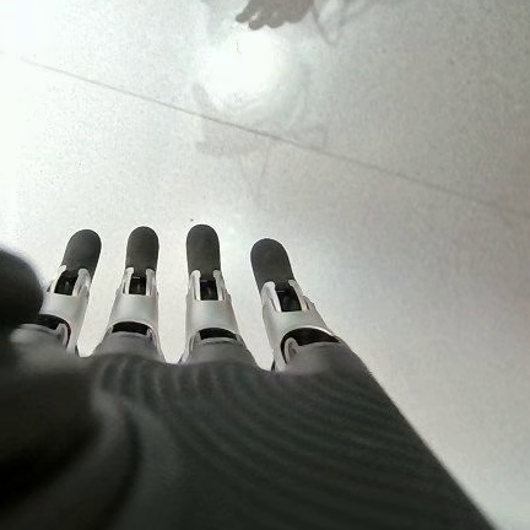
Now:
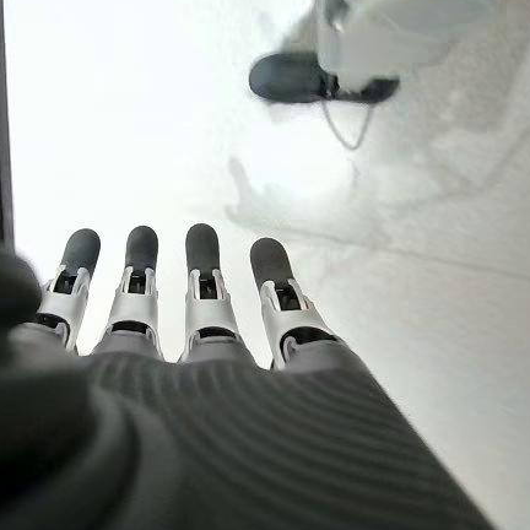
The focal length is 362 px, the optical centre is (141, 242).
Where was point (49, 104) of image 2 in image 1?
out of view
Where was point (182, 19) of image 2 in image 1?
out of view
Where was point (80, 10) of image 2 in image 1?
out of view
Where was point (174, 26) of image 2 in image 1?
out of view
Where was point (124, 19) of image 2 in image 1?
out of view
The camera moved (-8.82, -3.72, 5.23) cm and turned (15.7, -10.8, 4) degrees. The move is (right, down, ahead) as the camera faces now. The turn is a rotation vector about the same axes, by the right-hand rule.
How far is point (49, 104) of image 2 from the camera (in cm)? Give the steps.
Same point in image 1: out of view, so can't triangulate
Depth by eye: about 55.3 cm
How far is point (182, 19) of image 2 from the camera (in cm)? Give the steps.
Same point in image 1: out of view, so can't triangulate
Depth by eye: about 46.1 cm
